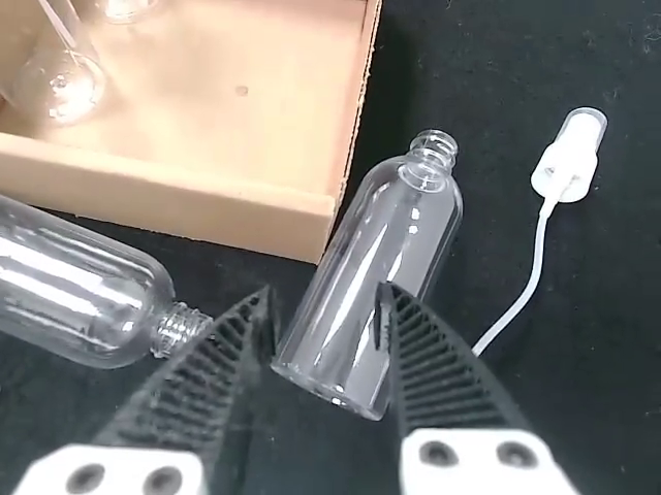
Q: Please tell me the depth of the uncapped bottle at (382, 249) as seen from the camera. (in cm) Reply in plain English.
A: The image puts the uncapped bottle at (382, 249) at a depth of 16.3 centimetres.
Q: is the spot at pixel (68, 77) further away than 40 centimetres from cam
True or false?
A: False
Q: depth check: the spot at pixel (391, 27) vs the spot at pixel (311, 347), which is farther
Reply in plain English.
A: Between the spot at pixel (391, 27) and the spot at pixel (311, 347), the more distant from the lens is the spot at pixel (391, 27).
